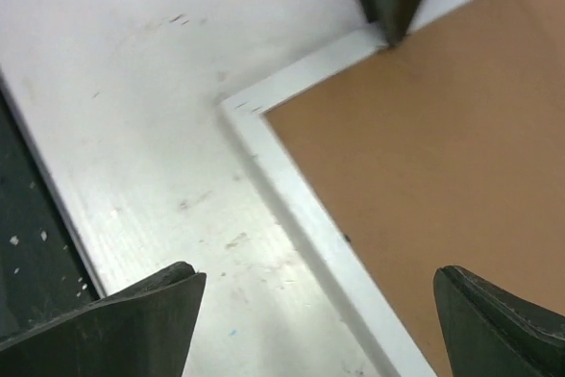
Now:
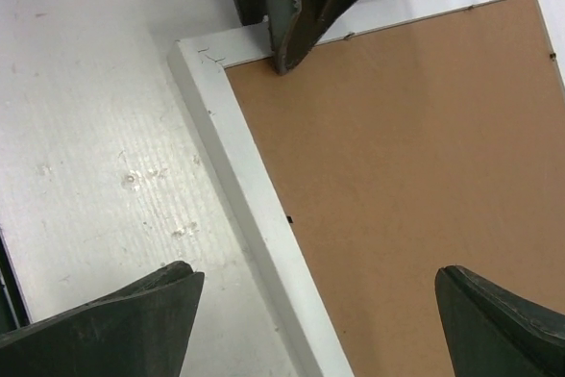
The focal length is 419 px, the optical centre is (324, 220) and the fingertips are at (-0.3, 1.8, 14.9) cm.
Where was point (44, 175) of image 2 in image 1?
[118, 216]
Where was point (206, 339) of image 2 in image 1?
[274, 336]
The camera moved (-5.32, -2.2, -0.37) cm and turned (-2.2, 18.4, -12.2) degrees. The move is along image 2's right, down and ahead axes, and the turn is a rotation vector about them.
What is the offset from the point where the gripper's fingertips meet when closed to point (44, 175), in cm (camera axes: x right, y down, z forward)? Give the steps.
In image 1: (118, 216)
Lens distortion: small
Corrected for the turn = (118, 216) rotated by (2.2, -18.4, 12.2) degrees = (-79, 125)
Shift in x = -79 - 44 = -123 px
Pixels from centre = -79 - 324 = -403 px
Depth = (focal length × move right - pixels from centre × move ahead) / shift = (419 × (-5.32) - (-403) × (-0.37)) / (-123) = (-2229.08 - 149.11) / (-123) = -2378.19 / (-123) = 19.3 cm
Right of the camera ≈ -13.1 cm
Down from the camera ≈ -2.1 cm
From the fingertips = (right, down, depth) - fingertips = (-13.1, -2.1, 19.3) - (-0.3, 1.8, 14.9) = (-12.8, -3.9, 4.4) cm
Between the fingers? no
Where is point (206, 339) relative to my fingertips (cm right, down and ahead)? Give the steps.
In image 1: (274, 336)
Lens distortion: small
Corrected for the turn = (274, 336) rotated by (2.2, -18.4, 12.2) degrees = (104, 301)
Shift in x = 104 - 206 = -102 px
Pixels from centre = 104 - 324 = -220 px
Depth = (focal length × move right - pixels from centre × move ahead) / shift = (419 × (-5.32) - (-220) × (-0.37)) / (-102) = (-2229.08 - 81.4) / (-102) = -2310.48 / (-102) = 22.7 cm
Right of the camera = (x - centre x) × depth / focal length = (206 - 324) × 22.7 / 419 = -6.4 cm
Down from the camera = (y - centre y) × depth / focal length = (339 - 220) × 22.7 / 419 = 6.4 cm
From the fingertips = (right, down, depth) - fingertips = (-6.4, 6.4, 22.7) - (-0.3, 1.8, 14.9) = (-6.1, 4.6, 7.8) cm
Between the fingers? no
